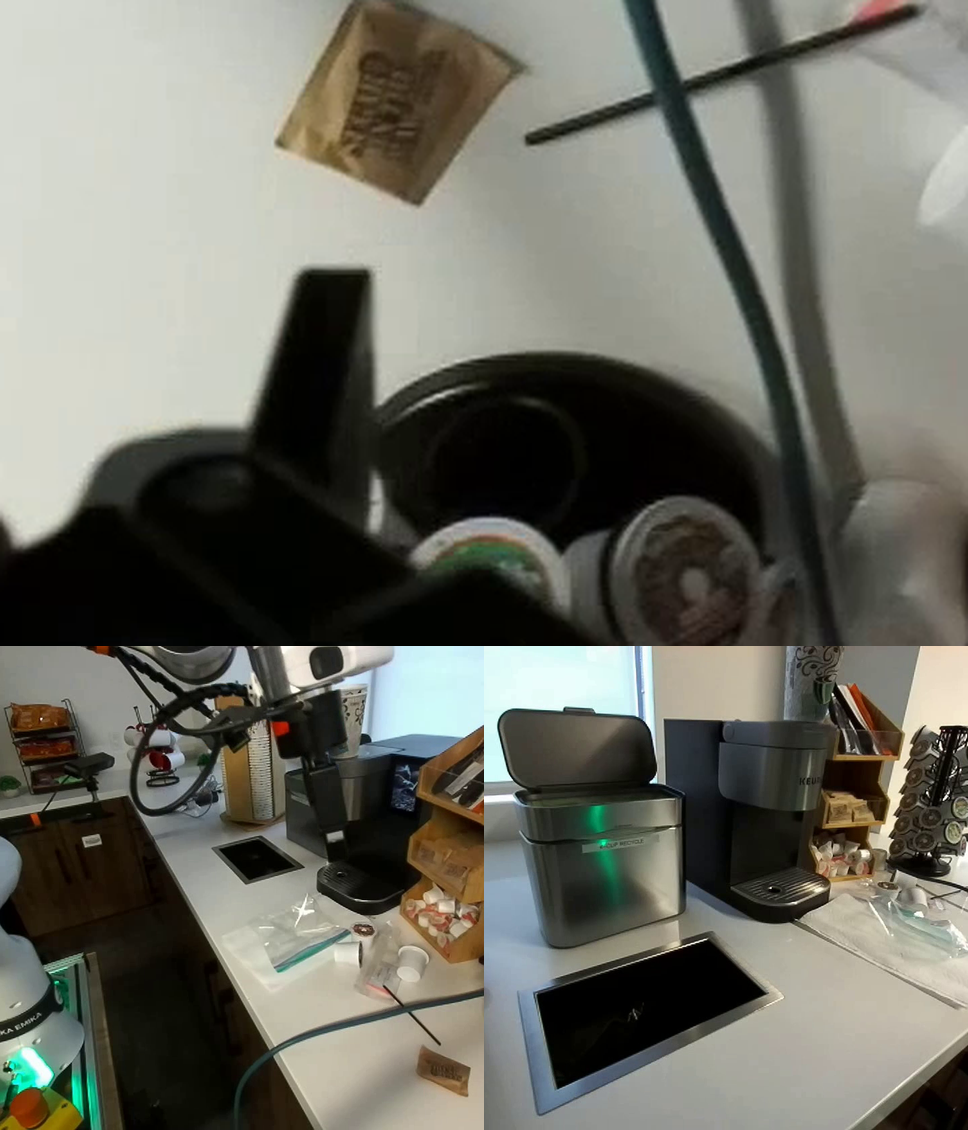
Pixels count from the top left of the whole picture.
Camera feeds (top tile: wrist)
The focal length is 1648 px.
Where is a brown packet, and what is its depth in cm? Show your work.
Position in the image: (394, 98)
Edge pixels: (318, 58), (465, 138)
Apparent size = √((465 − 318)² + (138 − 58)²) = 167 px
Actual size ≈ 4.9 cm
Distance = focal length × actual size ÷ apparent size = 1648 × 4.9 ÷ 167 = 48.4 cm
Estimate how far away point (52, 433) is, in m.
0.57
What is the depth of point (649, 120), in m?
0.48
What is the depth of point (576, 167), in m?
0.49
